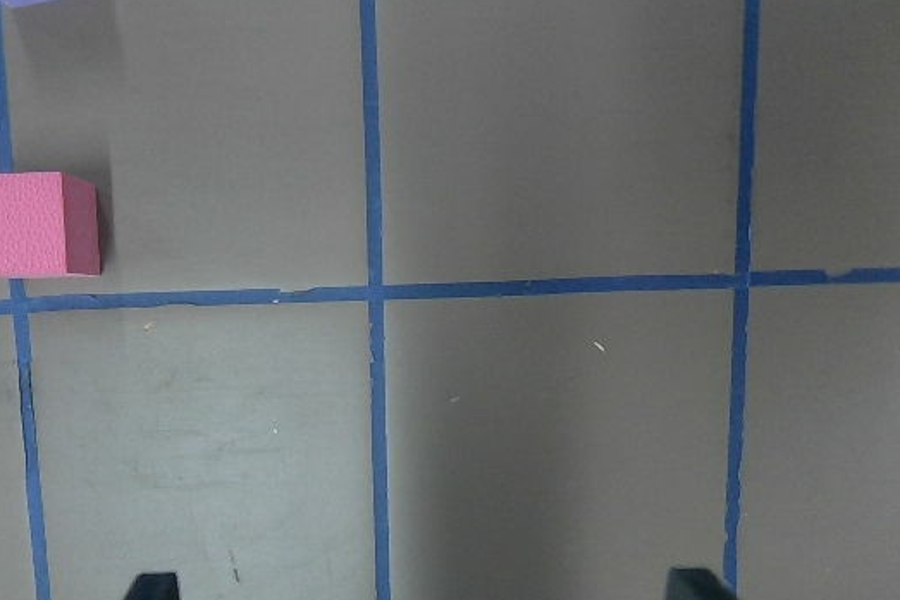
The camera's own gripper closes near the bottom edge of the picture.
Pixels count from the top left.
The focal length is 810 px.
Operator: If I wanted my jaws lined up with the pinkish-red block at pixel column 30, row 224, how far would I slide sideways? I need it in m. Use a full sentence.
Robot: Relative to the jaws, the side-to-side position of the pinkish-red block at pixel column 30, row 224 is 0.214m left.
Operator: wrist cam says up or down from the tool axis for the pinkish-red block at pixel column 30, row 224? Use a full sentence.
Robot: In the gripper's camera frame, the direction toward the pinkish-red block at pixel column 30, row 224 is up.
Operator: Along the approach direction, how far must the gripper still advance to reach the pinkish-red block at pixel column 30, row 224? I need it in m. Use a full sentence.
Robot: In the pointing direction, the distance still to close between the jaws and the pinkish-red block at pixel column 30, row 224 is 0.328m.
